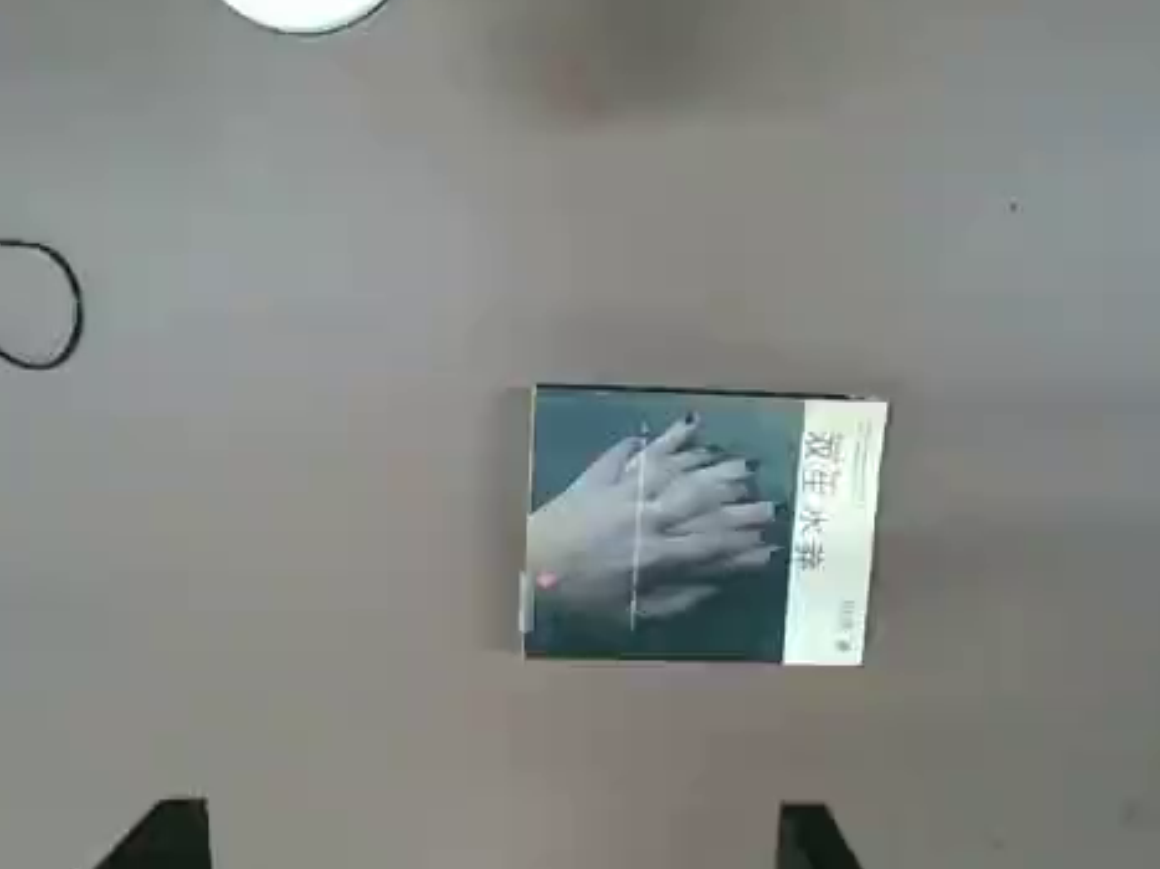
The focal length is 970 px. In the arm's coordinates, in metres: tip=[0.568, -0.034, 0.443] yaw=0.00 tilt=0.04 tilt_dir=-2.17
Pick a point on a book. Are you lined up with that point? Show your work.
Book: pixel (706, 525)
Going straight down, the gripper lands at: (563, 482)
Offset right in the picture ≈ 0.086 m
Offset up in the picture ≈ -0.028 m
Picture right, in the arm's axes = (cos(yaw), sin(yaw)) = (cos(0.00), sin(0.00)) = (1.000, 0.000)
Picture up, in the arm's axes = (-sin(yaw), cos(yaw)) = (0.000, 1.000)
Move = offset right × picture right + offset up × picture up = 0.086 × (1.000, 0.000) + (-0.028) × (0.000, 1.000) = (0.086, -0.028) m
New position = tip + move = (0.568, -0.034) + (0.086, -0.028) = (0.654, -0.062) m
Distance to move = √(0.086² + (-0.028)²) = 0.090 m
Lined up (within 0.02 m)? 0.090 ≥ 0.02, so no
